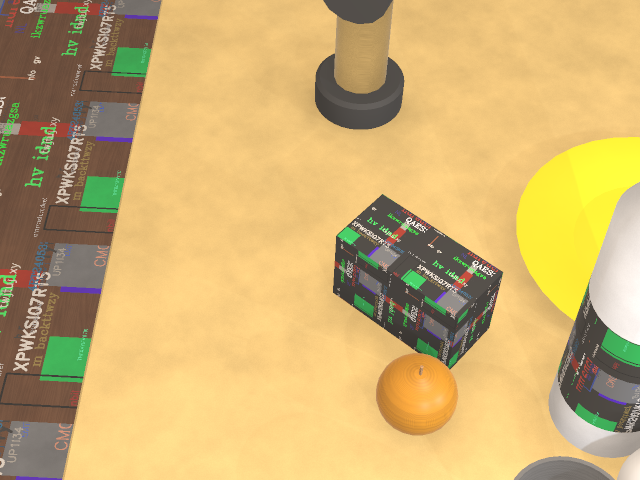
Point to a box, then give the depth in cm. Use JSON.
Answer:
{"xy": [415, 281], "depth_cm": 89.1}

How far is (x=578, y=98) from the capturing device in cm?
114.3

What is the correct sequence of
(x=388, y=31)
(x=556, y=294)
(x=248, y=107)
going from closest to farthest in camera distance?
1. (x=556, y=294)
2. (x=388, y=31)
3. (x=248, y=107)

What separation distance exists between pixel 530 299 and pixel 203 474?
323mm

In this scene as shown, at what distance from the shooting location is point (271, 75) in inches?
45.38

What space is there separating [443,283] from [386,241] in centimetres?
6.0

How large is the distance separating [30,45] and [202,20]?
1.26 meters

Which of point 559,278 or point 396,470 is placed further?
point 559,278

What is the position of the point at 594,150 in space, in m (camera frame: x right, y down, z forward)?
(0.263, -0.086, 1.079)

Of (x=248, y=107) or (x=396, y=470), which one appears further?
(x=248, y=107)

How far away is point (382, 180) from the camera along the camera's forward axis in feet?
3.50

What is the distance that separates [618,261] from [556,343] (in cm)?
23.1

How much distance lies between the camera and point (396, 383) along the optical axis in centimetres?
86.2

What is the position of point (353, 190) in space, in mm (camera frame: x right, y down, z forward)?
(31, -46, 1057)

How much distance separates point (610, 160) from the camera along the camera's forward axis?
107.5cm

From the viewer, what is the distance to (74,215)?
206.6 cm

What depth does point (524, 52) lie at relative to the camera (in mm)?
1185

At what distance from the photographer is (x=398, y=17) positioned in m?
1.22
